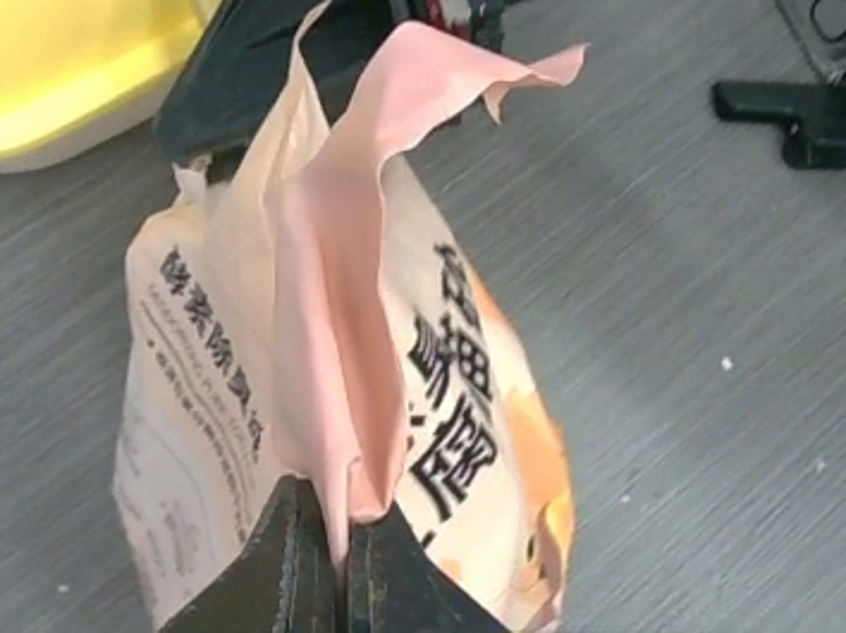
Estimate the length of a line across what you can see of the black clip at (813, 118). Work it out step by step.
Actual size ~ 4.1 cm
Edges: (812, 169), (815, 85)
Size in the image = sqrt((815 - 812)**2 + (169 - 85)**2) = 84 px
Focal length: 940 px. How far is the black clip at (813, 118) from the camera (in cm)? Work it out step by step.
Distance from the camera = focal length * actual size / size in the image = 940 * 4.1 / 84 = 45.9 cm
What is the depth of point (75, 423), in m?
0.389
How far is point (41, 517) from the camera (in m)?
0.381
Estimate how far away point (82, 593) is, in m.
0.377
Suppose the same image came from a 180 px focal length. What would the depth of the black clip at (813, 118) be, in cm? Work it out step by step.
Distance from the camera = focal length * actual size / size in the image = 180 * 4.1 / 84 = 8.8 cm
